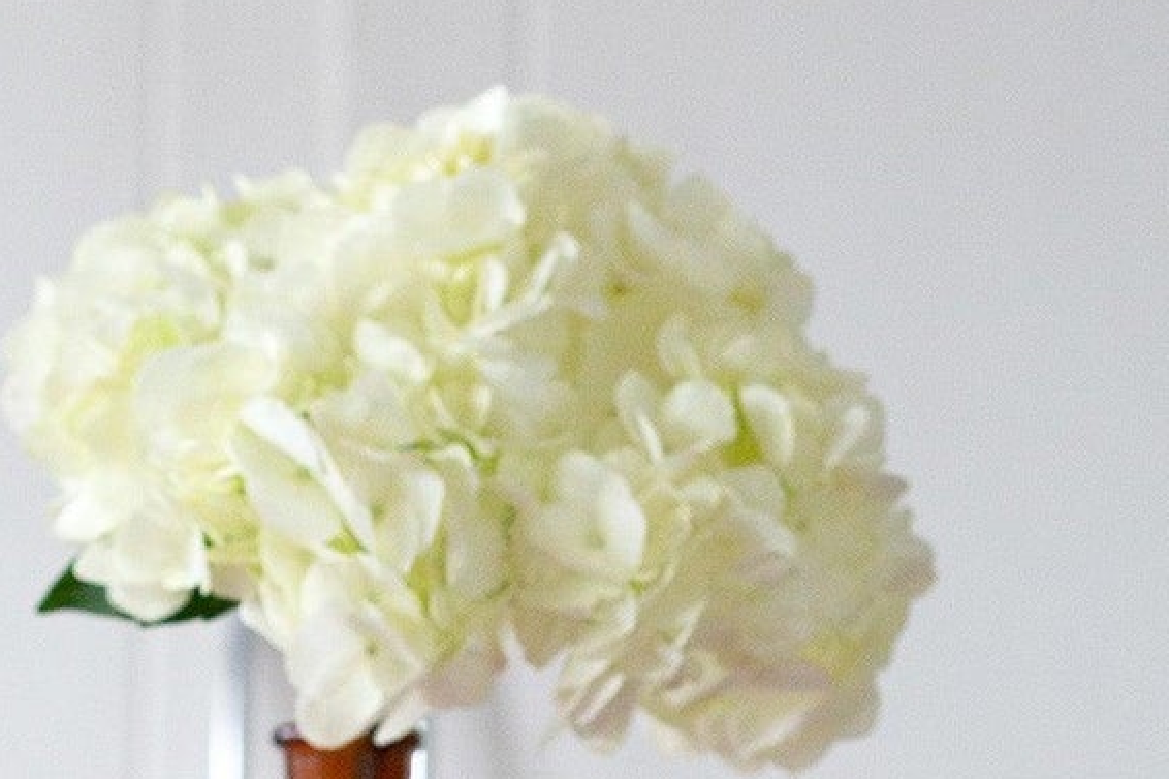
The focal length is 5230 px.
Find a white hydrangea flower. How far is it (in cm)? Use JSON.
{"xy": [482, 437], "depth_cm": 105.9}
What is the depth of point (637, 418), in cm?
106.1
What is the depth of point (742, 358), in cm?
107.5
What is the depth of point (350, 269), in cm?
106.0
